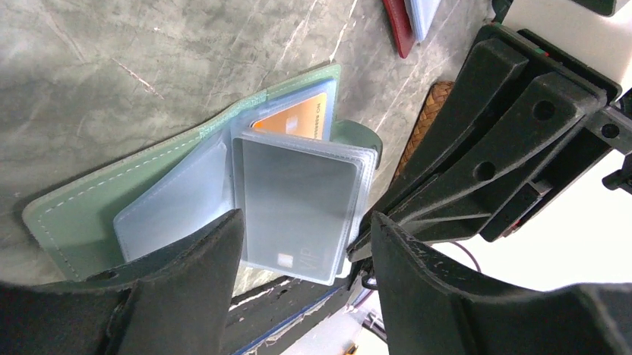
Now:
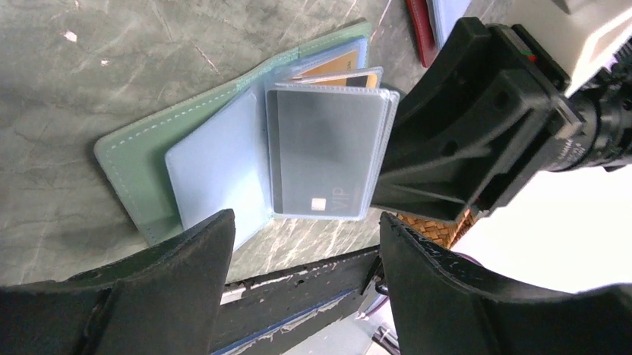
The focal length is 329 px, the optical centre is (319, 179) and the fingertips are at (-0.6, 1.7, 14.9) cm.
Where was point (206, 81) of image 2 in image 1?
[142, 105]
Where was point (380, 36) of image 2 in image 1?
[352, 29]
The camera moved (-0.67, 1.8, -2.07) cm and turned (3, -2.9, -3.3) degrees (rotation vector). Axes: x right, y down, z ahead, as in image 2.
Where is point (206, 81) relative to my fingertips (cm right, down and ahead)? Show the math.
Same point in image 1: (142, 105)
Lens distortion: small
Corrected for the turn = (142, 105) rotated by (-3, 2.9, 3.3) degrees = (169, 115)
Disparity in x = 169 − 206 = -37 px
Pixels from centre = 169 − 319 = -150 px
Depth = (focal length × move right − pixels from centre × move ahead) ÷ disparity = (329 × (-0.67) − (-150) × (-2.07)) ÷ (-37) = (-220.43 − 310.5) ÷ (-37) = -530.93 ÷ (-37) = 14.3 cm
Right of the camera = (x − centre x) × depth ÷ focal length = (206 − 319) × 14.3 ÷ 329 = -4.9 cm
Down from the camera = (y − centre y) × depth ÷ focal length = (81 − 179) × 14.3 ÷ 329 = -4.3 cm
From the fingertips = (right, down, depth) − fingertips = (-4.9, -4.3, 14.3) − (-0.6, 1.7, 14.9) = (-4.3, -6.0, -0.6) cm
Between the fingers? no
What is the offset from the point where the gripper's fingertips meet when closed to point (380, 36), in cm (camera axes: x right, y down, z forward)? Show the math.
Same point in image 1: (352, 29)
Lens distortion: small
Corrected for the turn = (352, 29) rotated by (-3, 2.9, 3.3) degrees = (376, 51)
Disparity in y = 51 − 36 = 15 px
Pixels from centre = 51 − 179 = -128 px
Depth = (focal length × move down − pixels from centre × move ahead) ÷ disparity = (329 × 1.8 − (-128) × (-2.07)) ÷ 15 = (592.2 − 264.96) ÷ 15 = 327.24 ÷ 15 = 21.8 cm
Right of the camera = (x − centre x) × depth ÷ focal length = (380 − 319) × 21.8 ÷ 329 = 4.0 cm
Down from the camera = (y − centre y) × depth ÷ focal length = (36 − 179) × 21.8 ÷ 329 = -9.5 cm
From the fingertips = (right, down, depth) − fingertips = (4.0, -9.5, 21.8) − (-0.6, 1.7, 14.9) = (4.6, -11.2, 6.9) cm
Between the fingers? no
